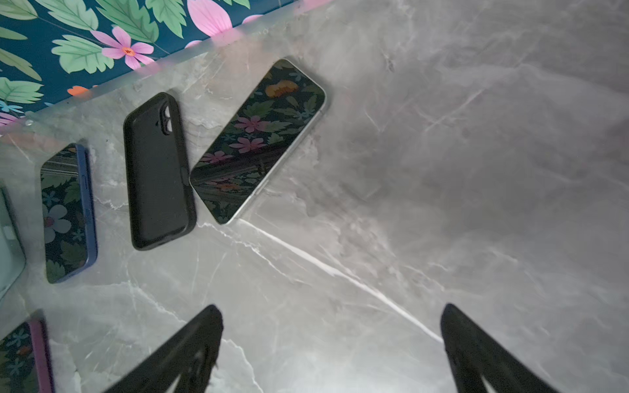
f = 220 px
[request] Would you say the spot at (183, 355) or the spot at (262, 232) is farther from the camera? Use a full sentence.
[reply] Of the spot at (183, 355) and the spot at (262, 232), the more distant from the viewpoint is the spot at (262, 232).
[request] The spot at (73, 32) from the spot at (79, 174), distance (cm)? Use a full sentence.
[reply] From the spot at (73, 32) to the spot at (79, 174) it is 14.8 cm.
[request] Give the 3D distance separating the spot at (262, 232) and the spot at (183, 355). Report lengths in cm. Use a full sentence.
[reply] Between the spot at (262, 232) and the spot at (183, 355), the distance is 12.5 cm.
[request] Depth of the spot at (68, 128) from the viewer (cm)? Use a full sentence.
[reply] The picture puts the spot at (68, 128) at a depth of 29.8 cm.
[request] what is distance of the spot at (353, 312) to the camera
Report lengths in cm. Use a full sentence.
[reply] The distance from the camera to the spot at (353, 312) is 16.3 cm.
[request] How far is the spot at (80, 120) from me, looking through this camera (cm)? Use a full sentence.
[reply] The distance from the camera to the spot at (80, 120) is 29.4 cm.
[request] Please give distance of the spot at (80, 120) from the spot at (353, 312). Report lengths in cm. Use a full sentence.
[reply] The distance from the spot at (80, 120) to the spot at (353, 312) is 41.2 cm.
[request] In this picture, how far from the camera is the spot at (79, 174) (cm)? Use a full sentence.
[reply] From the lens, the spot at (79, 174) is about 26.3 cm away.
